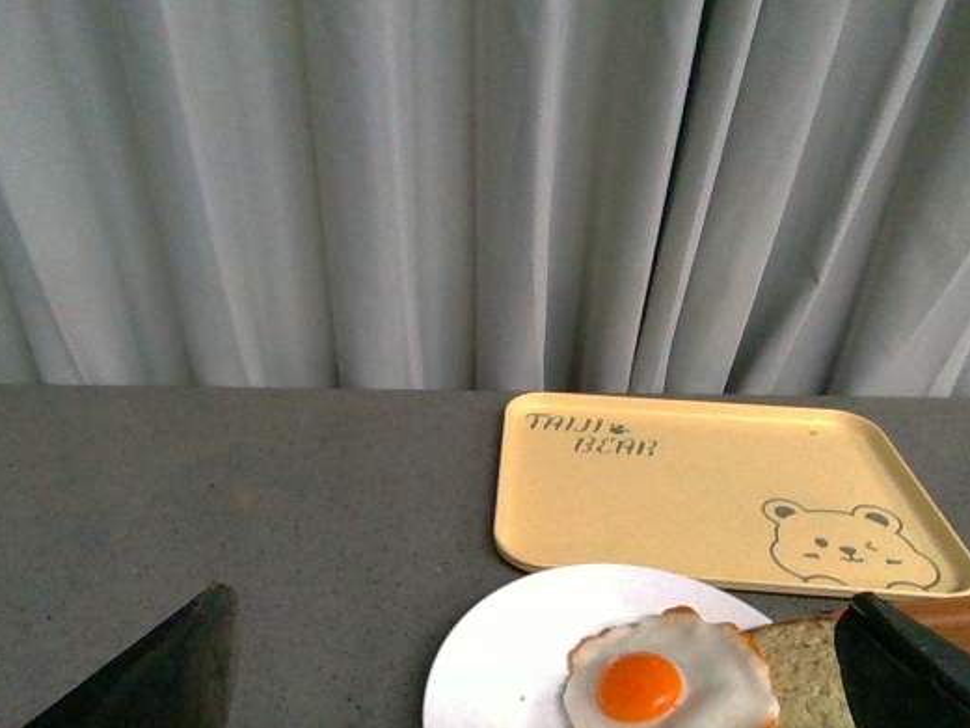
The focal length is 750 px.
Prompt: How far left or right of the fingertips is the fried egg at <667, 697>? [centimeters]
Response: right 8.5 centimeters

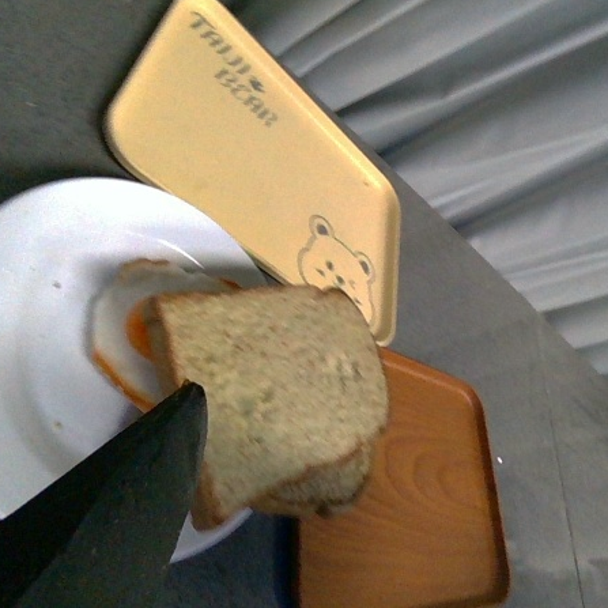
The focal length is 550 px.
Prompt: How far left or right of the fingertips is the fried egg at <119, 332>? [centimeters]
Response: left 13.9 centimeters

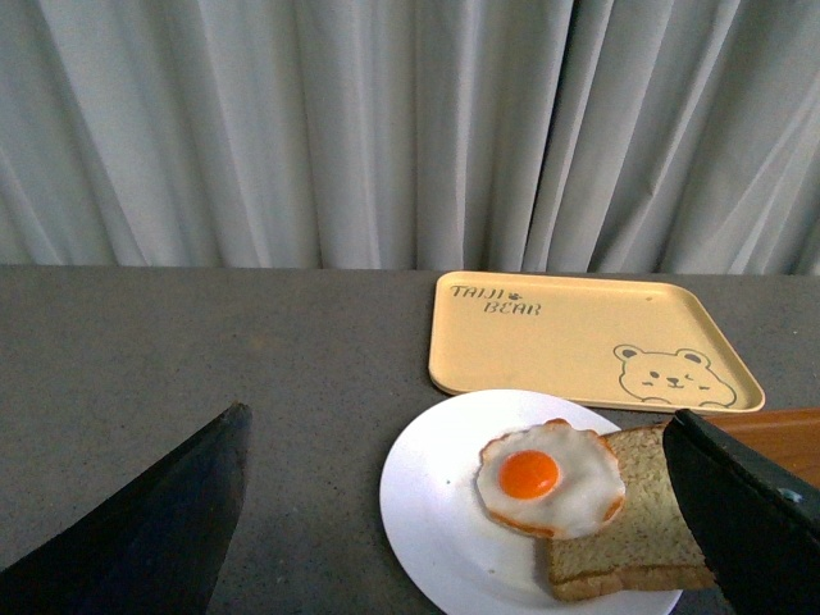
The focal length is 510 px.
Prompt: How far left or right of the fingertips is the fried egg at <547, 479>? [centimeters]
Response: right 8.6 centimeters

